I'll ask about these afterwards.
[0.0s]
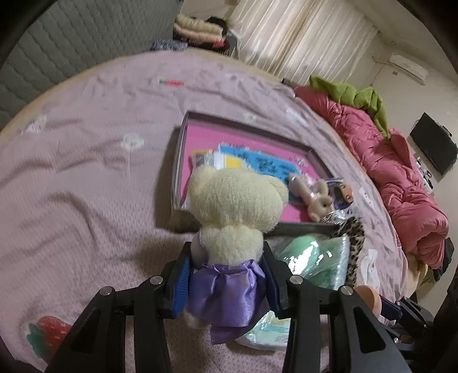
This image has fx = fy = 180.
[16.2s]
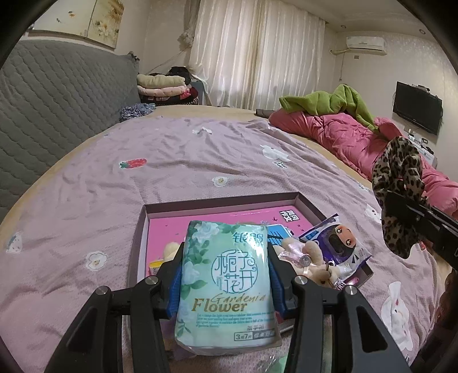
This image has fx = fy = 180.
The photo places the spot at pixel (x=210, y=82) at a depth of 219.1cm.
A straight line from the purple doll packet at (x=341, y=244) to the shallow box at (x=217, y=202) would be 21.2cm long.
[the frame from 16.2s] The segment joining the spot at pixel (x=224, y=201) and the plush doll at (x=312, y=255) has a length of 17.3cm.
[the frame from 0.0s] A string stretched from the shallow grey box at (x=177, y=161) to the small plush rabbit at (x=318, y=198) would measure 19.9cm.
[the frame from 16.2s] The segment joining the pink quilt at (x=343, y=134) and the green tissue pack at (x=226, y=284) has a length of 95.5cm.
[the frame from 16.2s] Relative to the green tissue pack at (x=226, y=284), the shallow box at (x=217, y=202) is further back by 22.5cm.
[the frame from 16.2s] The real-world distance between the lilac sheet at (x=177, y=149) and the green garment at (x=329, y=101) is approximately 94.9cm.
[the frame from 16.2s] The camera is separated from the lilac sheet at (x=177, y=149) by 49.6cm.
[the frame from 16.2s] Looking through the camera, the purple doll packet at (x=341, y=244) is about 20.7cm away.
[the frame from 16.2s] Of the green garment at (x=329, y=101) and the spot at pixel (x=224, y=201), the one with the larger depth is the green garment at (x=329, y=101).
